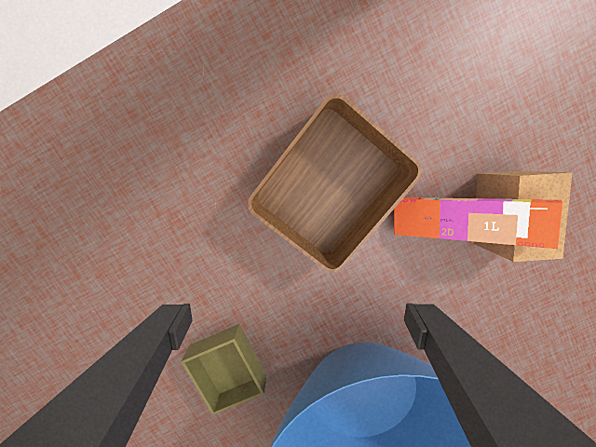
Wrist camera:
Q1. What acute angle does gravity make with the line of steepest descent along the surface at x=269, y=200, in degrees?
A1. roughly 90 deg

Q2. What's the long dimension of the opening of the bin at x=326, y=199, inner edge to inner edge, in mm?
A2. roughly 130 millimeters

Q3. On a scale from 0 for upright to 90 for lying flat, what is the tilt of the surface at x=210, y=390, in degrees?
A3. roughly 1 deg

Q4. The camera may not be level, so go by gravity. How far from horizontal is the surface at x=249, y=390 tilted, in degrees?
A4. roughly 90 deg

